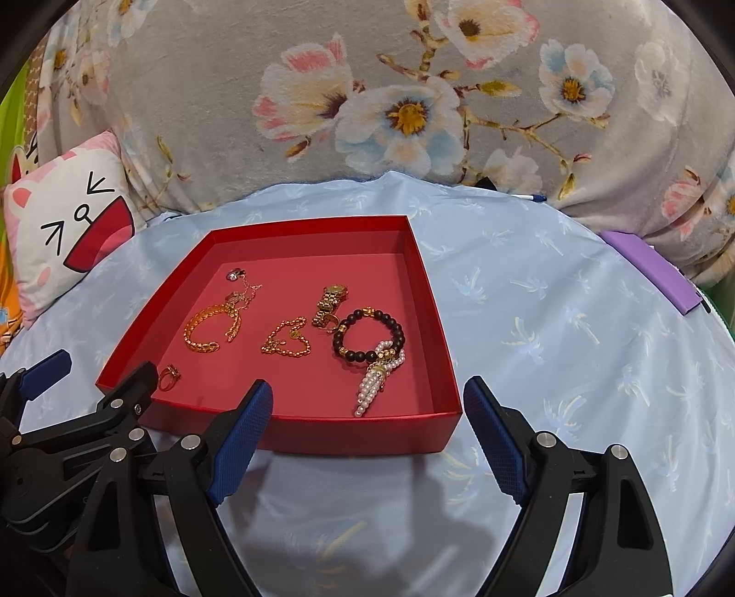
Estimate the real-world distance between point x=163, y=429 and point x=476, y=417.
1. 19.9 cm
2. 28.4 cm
1. 19.9 cm

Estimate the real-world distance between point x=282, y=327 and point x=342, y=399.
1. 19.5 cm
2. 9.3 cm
2. 9.3 cm

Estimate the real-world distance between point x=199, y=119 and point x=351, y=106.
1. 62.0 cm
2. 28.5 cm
2. 28.5 cm

